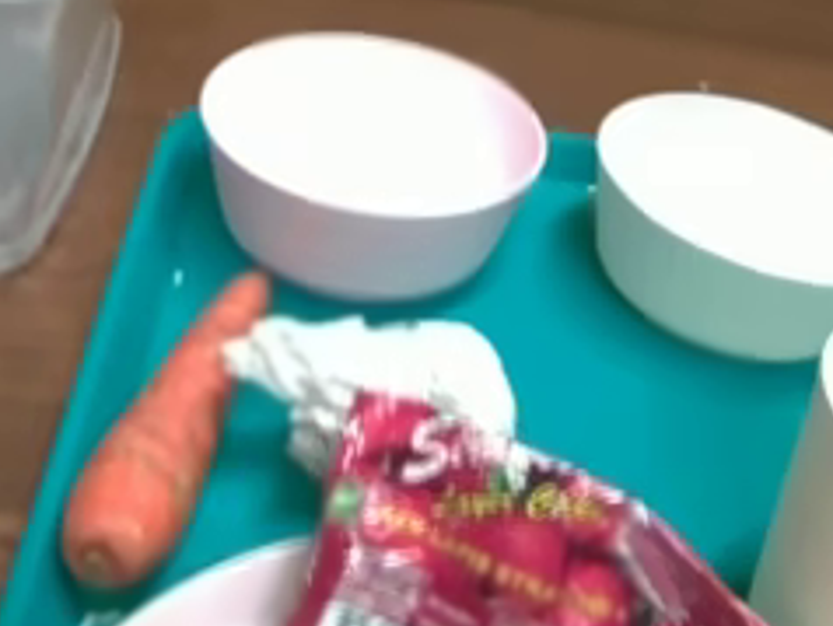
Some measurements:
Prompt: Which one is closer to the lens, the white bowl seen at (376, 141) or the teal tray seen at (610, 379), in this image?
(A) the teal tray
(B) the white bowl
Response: (A) the teal tray

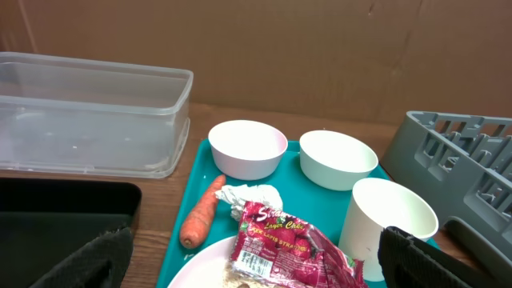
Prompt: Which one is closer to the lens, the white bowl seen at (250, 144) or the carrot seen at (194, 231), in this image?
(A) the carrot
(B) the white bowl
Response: (A) the carrot

